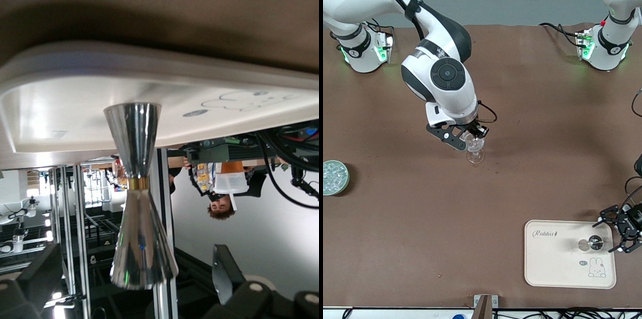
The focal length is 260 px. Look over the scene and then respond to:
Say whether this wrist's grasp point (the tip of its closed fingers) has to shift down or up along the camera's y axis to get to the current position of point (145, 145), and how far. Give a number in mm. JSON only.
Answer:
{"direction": "up", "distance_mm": 74}

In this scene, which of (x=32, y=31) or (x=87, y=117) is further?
(x=87, y=117)

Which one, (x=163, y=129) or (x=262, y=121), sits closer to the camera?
(x=262, y=121)

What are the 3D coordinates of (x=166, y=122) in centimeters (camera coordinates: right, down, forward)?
(0.7, -3.6, 25.7)

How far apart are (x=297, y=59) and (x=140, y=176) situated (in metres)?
0.111

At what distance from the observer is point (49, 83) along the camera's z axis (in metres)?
0.111

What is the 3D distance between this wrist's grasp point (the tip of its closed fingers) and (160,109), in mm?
101

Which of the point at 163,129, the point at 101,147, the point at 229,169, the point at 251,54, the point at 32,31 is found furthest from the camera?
the point at 229,169

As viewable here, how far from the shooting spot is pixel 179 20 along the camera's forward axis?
2.97 inches

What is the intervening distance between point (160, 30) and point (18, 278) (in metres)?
0.118

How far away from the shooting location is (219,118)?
256 mm

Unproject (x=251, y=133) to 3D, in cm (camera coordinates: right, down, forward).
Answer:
(13.8, -3.9, 39.1)

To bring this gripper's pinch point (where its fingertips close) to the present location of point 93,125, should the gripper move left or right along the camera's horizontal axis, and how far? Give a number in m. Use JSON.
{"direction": "left", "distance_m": 0.047}

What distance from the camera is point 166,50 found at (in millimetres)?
91

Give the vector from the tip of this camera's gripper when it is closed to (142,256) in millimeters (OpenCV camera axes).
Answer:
(3, -3, -3)

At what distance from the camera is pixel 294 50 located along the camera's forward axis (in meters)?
0.106

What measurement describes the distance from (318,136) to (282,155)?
0.374ft

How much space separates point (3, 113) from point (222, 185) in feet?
2.664

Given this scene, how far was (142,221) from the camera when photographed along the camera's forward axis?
168mm

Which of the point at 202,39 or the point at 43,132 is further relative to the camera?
the point at 43,132

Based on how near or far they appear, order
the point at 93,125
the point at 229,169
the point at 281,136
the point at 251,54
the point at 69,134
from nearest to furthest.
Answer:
the point at 251,54
the point at 93,125
the point at 69,134
the point at 281,136
the point at 229,169

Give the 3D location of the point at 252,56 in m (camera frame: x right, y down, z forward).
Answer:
(0.038, -0.043, 0.107)

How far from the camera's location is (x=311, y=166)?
0.973 feet

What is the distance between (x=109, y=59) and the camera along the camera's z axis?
7.8 cm

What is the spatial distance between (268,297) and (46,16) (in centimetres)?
12.1

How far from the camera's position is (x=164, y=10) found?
0.070 meters

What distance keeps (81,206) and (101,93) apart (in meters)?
1.637
